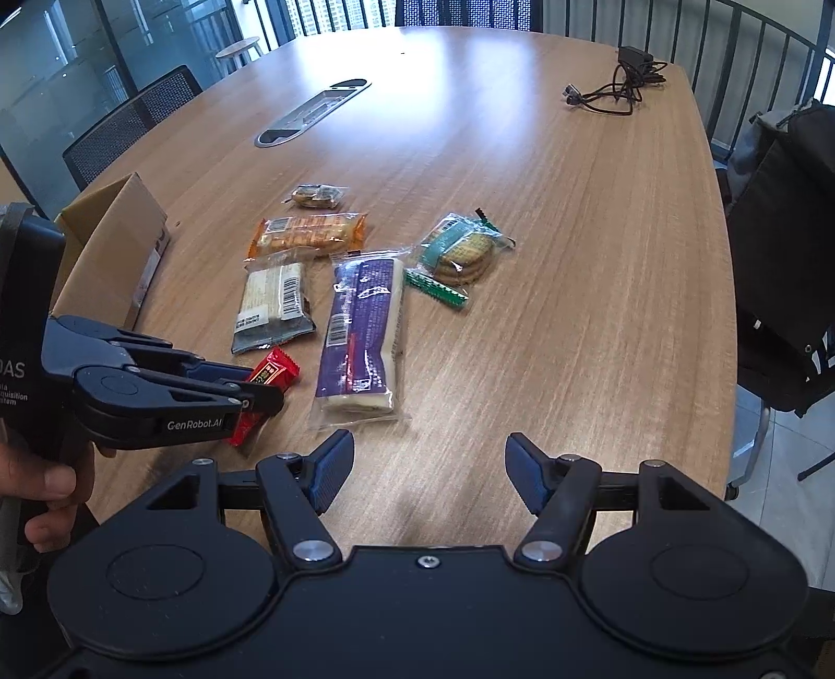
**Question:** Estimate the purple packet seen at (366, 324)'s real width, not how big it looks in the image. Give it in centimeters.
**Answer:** 4.7

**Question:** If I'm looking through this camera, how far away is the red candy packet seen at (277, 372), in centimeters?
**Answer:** 24.5

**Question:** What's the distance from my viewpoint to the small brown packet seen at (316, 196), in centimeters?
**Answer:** 35.4

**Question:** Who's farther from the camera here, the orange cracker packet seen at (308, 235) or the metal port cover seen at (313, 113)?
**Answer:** metal port cover

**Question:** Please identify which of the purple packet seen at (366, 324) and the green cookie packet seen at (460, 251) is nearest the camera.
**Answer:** purple packet

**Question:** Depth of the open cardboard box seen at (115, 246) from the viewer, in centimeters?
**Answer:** 27.9

